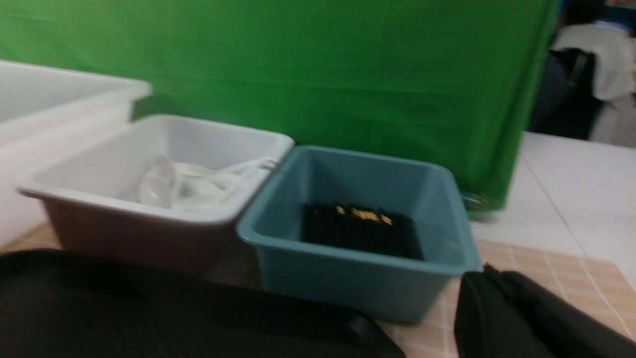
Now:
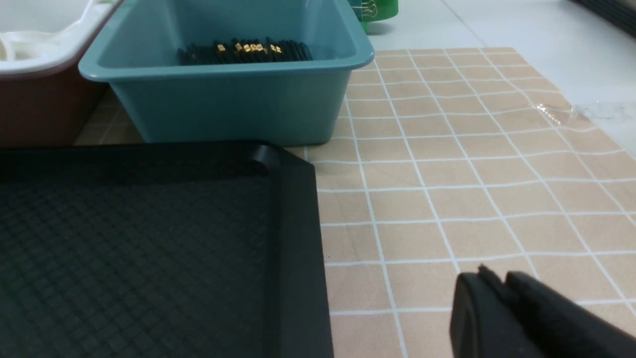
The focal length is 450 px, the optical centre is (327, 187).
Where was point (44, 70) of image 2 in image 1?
[211, 225]
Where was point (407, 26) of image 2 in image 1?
[510, 217]
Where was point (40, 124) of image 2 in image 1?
[192, 259]
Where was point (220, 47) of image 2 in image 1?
[339, 210]
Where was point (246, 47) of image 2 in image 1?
[362, 215]
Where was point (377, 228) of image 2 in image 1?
out of view
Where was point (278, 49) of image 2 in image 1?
[389, 221]
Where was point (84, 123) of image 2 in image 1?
[220, 258]
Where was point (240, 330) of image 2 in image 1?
out of view
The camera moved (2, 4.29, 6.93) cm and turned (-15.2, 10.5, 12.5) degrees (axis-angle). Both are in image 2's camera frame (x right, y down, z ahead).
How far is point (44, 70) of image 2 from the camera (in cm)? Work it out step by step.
In image 1: (211, 225)
Lens distortion: small
Without the rotation = (211, 225) rotated by (15.2, -10.5, -12.5) degrees = (115, 140)
Disparity in x = 115 - 44 = 71 px
Pixels from centre = 115 - 327 = -212 px
Depth = (focal length * move right - pixels from centre * move ahead) / disparity = (450 * 2 - (-212) * 6.93) / 71 = (900 - (-1469.16)) / 71 = 2369.16 / 71 = 33.4 cm
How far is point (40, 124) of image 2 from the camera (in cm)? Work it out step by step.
In image 1: (192, 259)
Lens distortion: small
Without the rotation = (192, 259) rotated by (15.2, -10.5, -12.5) degrees = (106, 179)
Disparity in x = 106 - 40 = 66 px
Pixels from centre = 106 - 327 = -221 px
Depth = (focal length * move right - pixels from centre * move ahead) / disparity = (450 * 2 - (-221) * 6.93) / 66 = (900 - (-1531.53)) / 66 = 2431.53 / 66 = 36.8 cm
